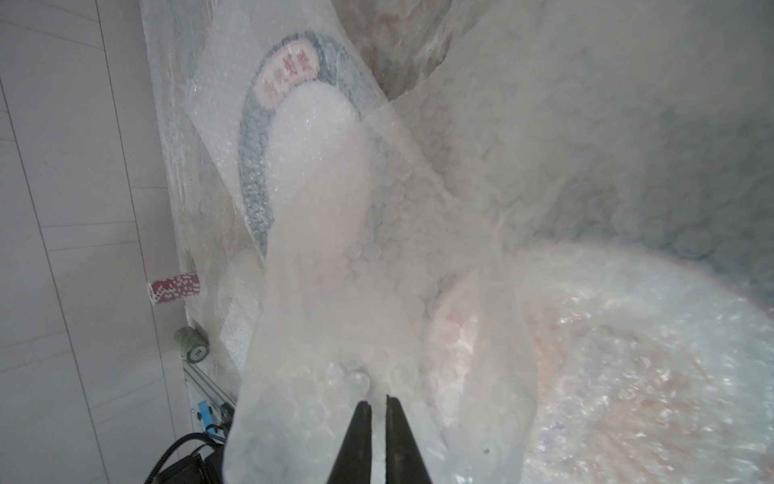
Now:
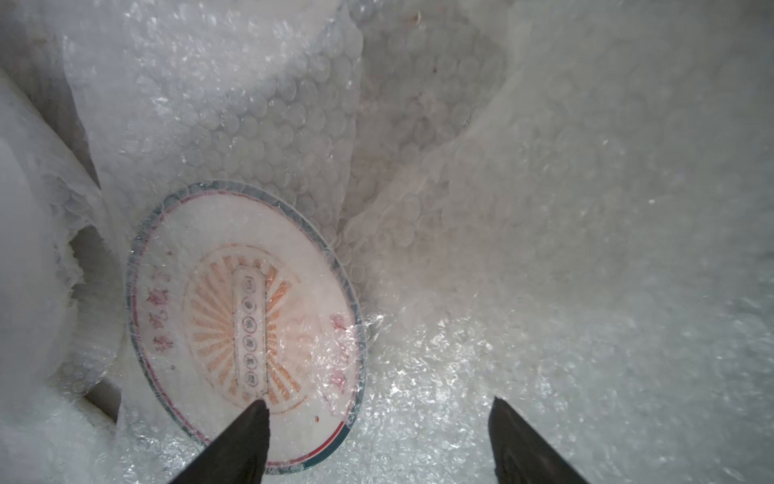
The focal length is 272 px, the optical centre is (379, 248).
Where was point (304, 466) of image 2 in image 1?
out of view
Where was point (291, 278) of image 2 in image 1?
[679, 377]
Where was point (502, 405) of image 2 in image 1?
on the gripper
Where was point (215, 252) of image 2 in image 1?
[557, 302]
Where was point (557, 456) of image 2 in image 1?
on the gripper
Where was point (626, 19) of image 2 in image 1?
out of view
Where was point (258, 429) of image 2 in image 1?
on the gripper
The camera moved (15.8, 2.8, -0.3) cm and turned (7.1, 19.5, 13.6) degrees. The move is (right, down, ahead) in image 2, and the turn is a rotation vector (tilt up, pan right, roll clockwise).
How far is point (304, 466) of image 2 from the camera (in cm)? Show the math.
Same point in image 1: out of view, so can't triangulate
Depth ≈ 19.2 cm
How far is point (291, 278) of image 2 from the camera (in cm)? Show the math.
Same point in image 1: (679, 377)
Lens distortion: small, but non-square pixels can throw off triangulation
Depth ≈ 16.7 cm
